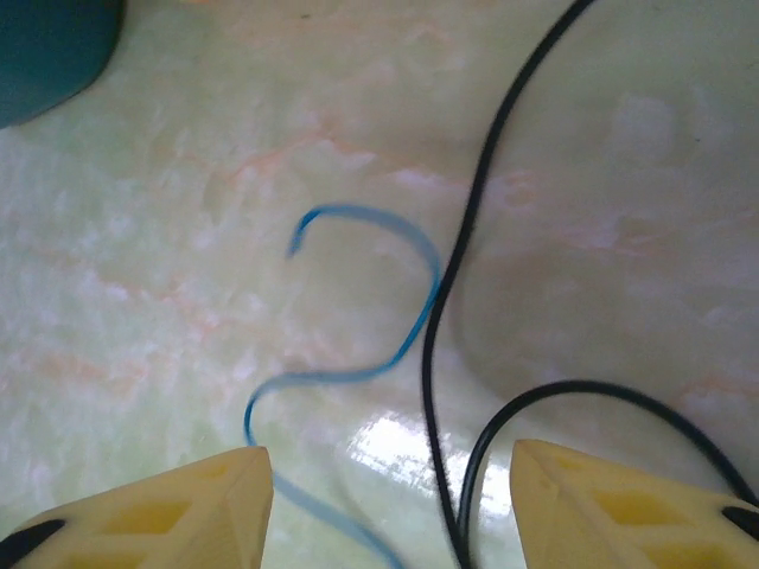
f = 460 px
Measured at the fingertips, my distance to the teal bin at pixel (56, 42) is 20 cm.
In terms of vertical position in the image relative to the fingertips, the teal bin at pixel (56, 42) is further up.
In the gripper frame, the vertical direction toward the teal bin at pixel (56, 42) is up.
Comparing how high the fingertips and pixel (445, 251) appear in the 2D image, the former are lower.
